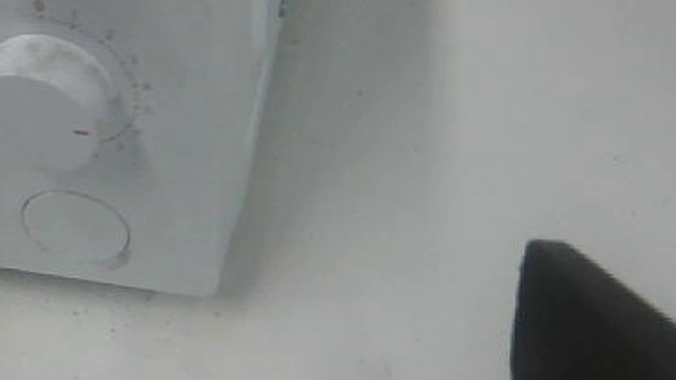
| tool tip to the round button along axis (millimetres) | 150 |
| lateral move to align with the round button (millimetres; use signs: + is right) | -57 |
